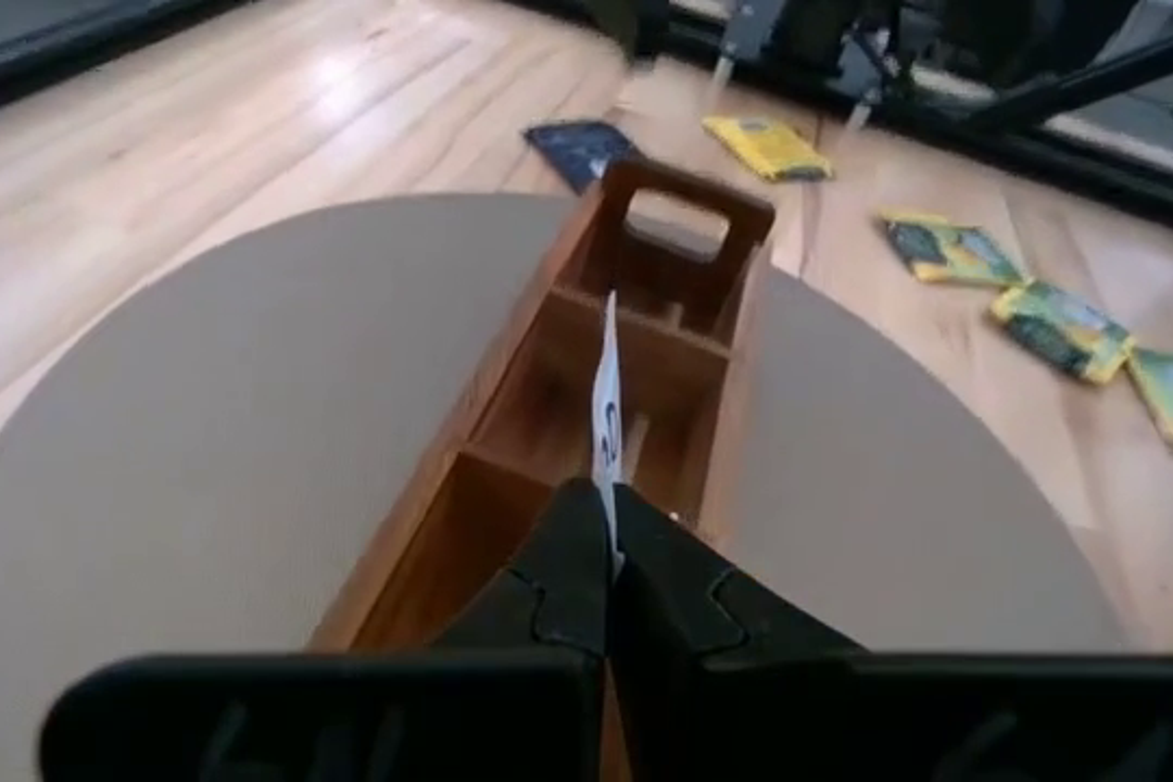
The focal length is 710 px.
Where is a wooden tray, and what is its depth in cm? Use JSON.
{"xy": [435, 565], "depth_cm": 18.5}
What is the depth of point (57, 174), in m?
0.307
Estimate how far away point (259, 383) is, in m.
0.247
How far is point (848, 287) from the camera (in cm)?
37.0
